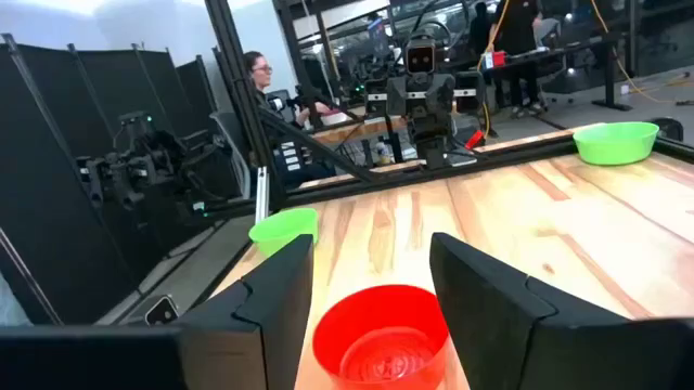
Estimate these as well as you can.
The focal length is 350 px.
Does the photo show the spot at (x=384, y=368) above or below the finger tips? In the photo, the spot at (x=384, y=368) is below the finger tips.
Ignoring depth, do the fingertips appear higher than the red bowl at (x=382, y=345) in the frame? Yes.
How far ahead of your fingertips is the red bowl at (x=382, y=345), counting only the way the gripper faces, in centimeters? Around 17.5 centimeters forward.
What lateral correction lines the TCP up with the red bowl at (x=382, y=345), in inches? Just about 0.9 inches to the right.
